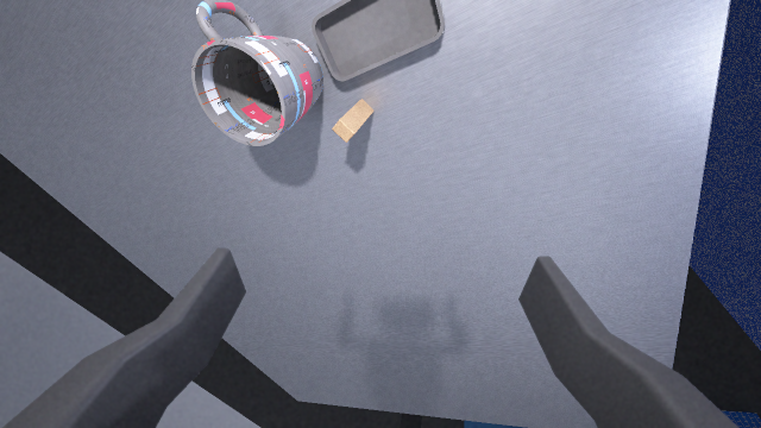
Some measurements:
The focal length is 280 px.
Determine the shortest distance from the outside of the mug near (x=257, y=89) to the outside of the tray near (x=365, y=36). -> 1.2 centimeters.
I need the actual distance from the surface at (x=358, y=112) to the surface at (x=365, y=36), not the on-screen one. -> 7.0 centimeters.
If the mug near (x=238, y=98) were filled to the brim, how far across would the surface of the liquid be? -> 7.9 centimeters.
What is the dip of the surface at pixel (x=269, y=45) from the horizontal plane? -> 88 deg.
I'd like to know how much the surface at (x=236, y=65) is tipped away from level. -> 86 deg.
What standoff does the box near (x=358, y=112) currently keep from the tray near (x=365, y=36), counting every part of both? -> 2.4 centimeters.
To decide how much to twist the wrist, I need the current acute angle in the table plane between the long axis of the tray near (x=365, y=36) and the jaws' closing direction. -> 24 deg.
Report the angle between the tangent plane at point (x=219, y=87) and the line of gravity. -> 2 deg.
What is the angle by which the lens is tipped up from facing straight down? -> 40 deg.
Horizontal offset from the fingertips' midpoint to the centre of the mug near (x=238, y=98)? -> 16.1 centimeters.
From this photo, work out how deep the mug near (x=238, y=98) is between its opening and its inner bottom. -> 9.5 centimeters.
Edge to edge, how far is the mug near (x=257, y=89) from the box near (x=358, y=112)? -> 3.4 centimeters.
